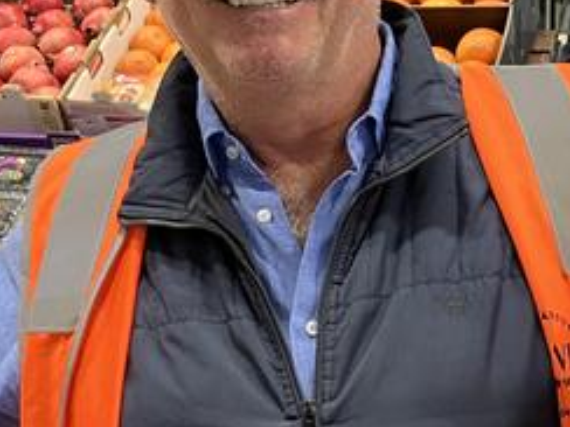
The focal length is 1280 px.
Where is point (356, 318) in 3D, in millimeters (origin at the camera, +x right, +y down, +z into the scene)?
(75, 110, 1351)

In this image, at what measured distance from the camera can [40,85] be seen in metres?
2.92

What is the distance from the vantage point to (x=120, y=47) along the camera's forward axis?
298 cm

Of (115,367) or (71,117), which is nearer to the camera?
(115,367)

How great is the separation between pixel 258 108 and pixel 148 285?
234 millimetres

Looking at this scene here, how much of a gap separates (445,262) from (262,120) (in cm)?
27

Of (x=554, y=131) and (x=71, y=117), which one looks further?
(x=71, y=117)

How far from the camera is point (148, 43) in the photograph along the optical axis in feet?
9.82

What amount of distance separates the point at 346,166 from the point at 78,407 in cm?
41

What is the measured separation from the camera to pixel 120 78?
2.90m

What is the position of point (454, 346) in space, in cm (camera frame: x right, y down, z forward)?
(18, 14, 134)

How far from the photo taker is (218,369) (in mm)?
1353

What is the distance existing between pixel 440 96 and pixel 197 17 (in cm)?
29

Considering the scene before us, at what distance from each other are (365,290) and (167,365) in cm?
23

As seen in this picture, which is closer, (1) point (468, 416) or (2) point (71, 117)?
(1) point (468, 416)

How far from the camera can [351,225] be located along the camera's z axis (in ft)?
4.54

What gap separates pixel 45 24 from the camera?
10.3 feet

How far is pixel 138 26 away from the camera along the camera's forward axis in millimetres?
3070

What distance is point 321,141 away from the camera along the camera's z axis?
1.49 metres

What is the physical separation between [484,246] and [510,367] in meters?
0.13

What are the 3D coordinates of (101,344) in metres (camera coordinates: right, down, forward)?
(-0.20, 0.14, 1.39)
